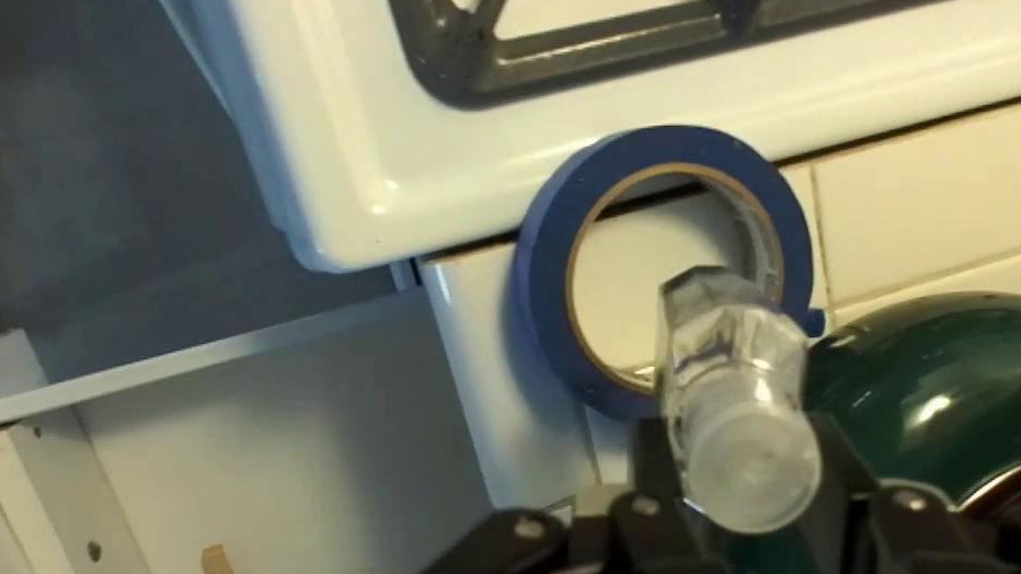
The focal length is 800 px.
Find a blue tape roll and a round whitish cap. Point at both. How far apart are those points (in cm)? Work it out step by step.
Blue tape roll: pixel (551, 255), depth: about 26.9 cm
Round whitish cap: pixel (749, 468), depth: about 15.1 cm
Offset in the image plane: about 7.1 cm
Depth offset = 26.9 - 15.1 = 11.8 cm
Straight-line distance = sqrt(offset in the image plane^2 + depth offset^2) = sqrt(7.1^2 + 11.8^2) = 13.8 cm
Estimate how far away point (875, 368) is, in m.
0.280
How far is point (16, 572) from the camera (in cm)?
36.0
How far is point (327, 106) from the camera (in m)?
0.261
